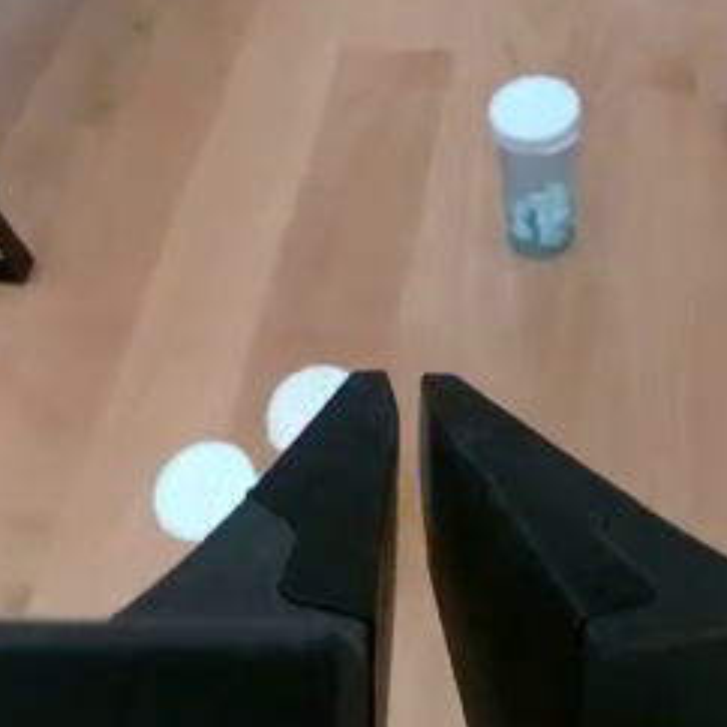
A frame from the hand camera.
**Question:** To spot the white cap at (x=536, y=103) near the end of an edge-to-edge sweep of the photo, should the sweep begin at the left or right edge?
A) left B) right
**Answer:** A

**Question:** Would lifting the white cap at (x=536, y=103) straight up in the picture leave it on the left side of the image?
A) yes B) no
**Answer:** B

